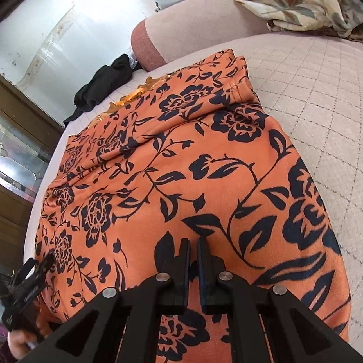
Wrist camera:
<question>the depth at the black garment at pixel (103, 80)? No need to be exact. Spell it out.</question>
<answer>Fifty-one centimetres.</answer>
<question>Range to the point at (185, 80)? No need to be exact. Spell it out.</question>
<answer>Twenty-four centimetres.</answer>
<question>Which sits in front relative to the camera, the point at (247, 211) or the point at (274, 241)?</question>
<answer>The point at (274, 241).</answer>
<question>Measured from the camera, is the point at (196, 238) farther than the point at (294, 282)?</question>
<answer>Yep.</answer>
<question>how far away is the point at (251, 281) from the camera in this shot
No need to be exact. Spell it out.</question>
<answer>Nine centimetres.</answer>
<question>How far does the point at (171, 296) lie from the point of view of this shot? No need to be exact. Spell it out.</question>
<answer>Seven centimetres.</answer>
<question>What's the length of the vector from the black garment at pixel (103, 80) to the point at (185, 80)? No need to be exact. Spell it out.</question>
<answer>Forty-five centimetres.</answer>
